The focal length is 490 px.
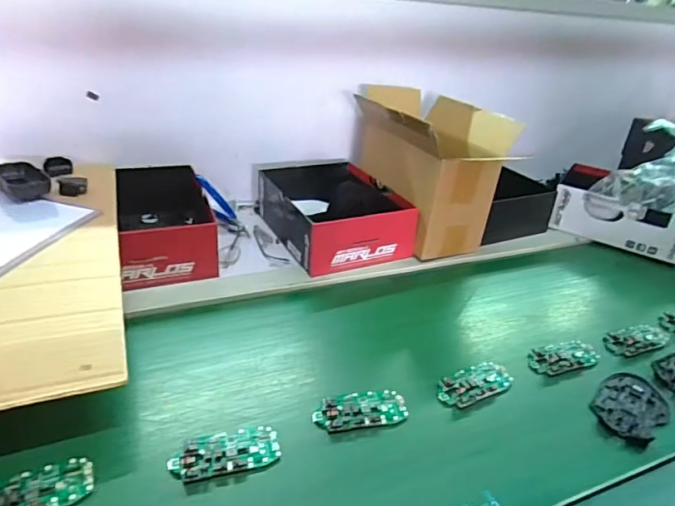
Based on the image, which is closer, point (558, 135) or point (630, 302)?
point (630, 302)

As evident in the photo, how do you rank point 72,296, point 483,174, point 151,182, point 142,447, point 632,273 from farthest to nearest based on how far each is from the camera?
point 632,273 > point 151,182 > point 483,174 > point 72,296 > point 142,447

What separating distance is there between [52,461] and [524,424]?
1.563 ft

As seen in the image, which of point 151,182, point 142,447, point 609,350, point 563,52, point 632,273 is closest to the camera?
point 142,447

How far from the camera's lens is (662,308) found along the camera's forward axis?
960 mm

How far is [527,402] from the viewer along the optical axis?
0.561 metres

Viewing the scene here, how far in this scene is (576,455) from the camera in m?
0.518

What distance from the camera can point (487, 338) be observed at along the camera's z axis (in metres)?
0.654

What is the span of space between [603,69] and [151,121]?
97.6cm

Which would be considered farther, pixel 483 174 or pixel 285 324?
pixel 483 174

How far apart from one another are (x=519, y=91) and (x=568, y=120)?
14.9cm

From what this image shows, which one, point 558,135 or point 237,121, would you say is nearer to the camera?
point 237,121

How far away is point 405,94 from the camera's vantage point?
901mm

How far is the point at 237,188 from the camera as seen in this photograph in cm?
93.1

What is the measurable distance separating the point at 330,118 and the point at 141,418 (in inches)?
24.16

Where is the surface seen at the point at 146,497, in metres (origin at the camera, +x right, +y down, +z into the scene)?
(-0.165, 0.212, 0.431)

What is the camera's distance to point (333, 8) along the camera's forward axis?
2.759 feet

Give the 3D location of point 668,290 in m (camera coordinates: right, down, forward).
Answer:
(0.654, 0.074, 0.943)

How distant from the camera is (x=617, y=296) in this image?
1013 mm

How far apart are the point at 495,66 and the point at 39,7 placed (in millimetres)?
1012

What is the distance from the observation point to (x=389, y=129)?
80.4 centimetres

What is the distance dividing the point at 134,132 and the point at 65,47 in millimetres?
166

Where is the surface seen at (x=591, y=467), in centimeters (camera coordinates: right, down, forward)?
(26.9, 22.7, 50.9)
